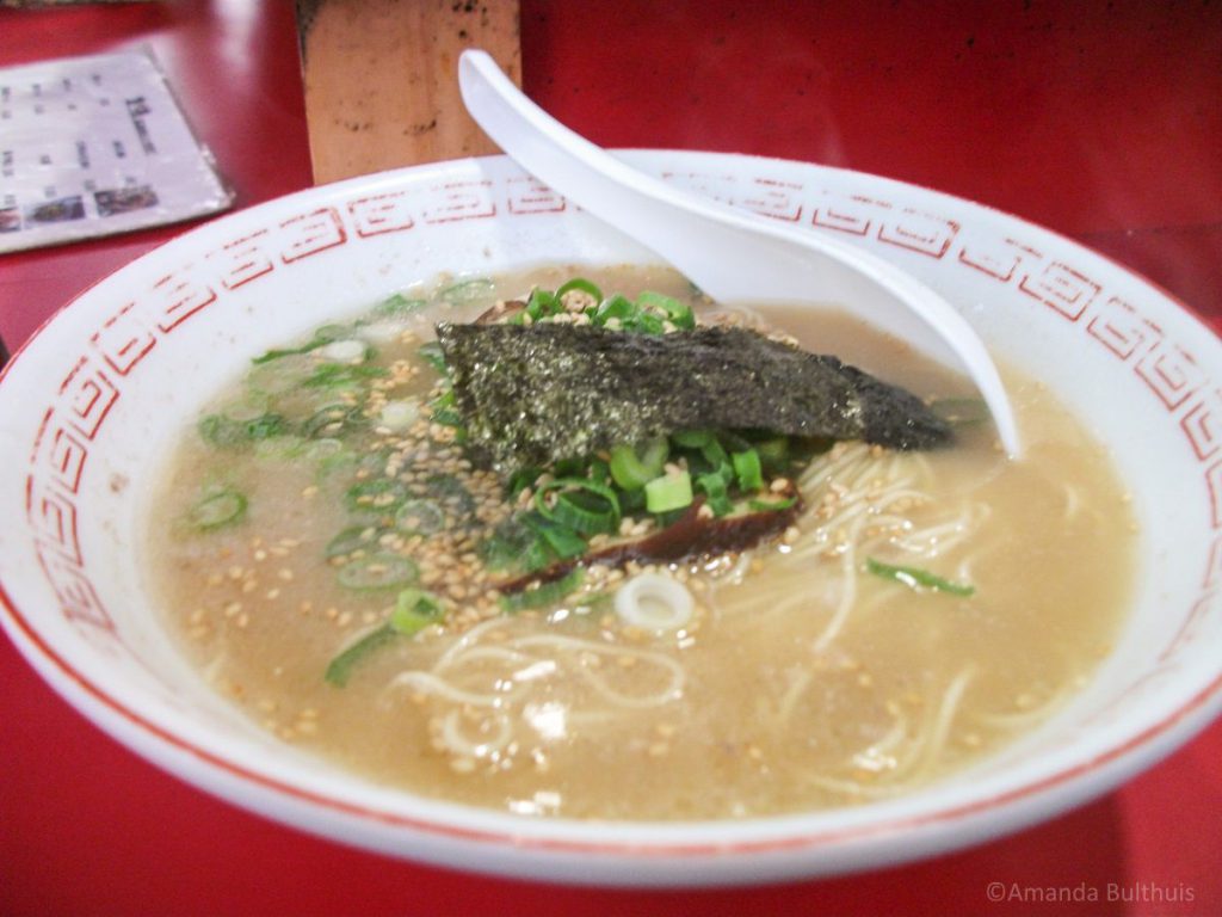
What's the real length of the sliced green onion at (917,577), longest dimension? [cm]
close to 1.7 cm
Camera distance of the sliced green onion at (917,577)? [cm]
Its depth is about 19.4 cm.
